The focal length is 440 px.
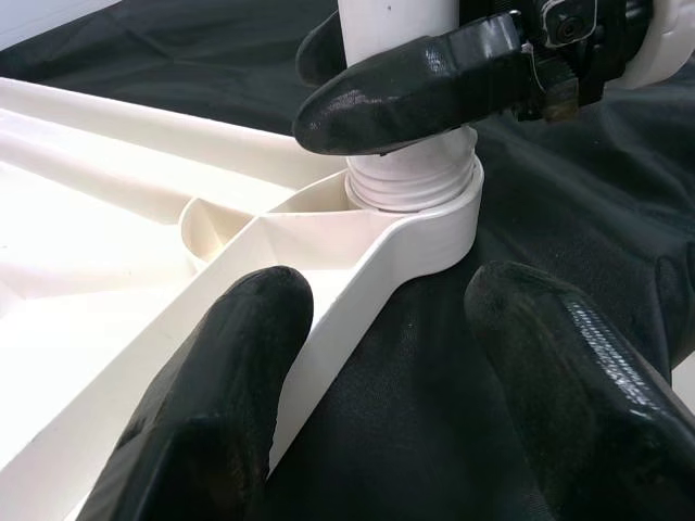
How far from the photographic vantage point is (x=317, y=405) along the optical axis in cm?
13.8

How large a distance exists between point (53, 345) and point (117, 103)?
130mm

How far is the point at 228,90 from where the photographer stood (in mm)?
288

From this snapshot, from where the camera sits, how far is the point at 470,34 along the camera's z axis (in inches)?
4.09

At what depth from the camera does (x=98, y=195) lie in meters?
0.215

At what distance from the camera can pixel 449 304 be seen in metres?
0.160

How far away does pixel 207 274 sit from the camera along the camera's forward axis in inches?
5.57

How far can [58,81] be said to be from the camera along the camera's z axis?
345mm

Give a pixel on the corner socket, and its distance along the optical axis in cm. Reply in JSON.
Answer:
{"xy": [428, 212], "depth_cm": 14.4}

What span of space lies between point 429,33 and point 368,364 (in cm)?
9.9

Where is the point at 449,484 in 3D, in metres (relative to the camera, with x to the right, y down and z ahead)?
(0.026, 0.061, 0.119)

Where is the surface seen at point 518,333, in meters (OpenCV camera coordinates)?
(0.028, 0.013, 0.076)

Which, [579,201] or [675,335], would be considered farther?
[579,201]

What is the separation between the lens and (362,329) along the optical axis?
144 millimetres

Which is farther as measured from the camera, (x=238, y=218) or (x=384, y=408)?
(x=238, y=218)

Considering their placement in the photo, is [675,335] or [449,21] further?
[675,335]

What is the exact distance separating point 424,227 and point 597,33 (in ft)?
0.224

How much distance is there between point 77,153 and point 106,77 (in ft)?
0.470
